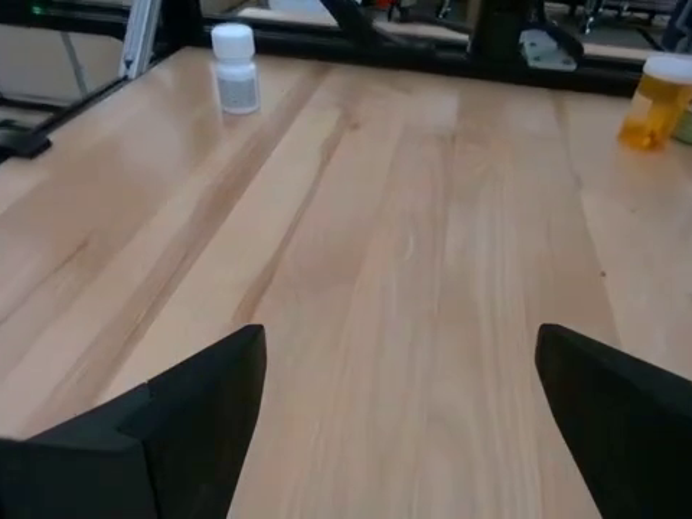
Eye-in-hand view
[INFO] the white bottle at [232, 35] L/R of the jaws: left
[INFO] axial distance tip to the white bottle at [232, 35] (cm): 31.8
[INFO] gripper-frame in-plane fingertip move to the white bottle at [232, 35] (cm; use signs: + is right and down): [-11.1, -9.5]
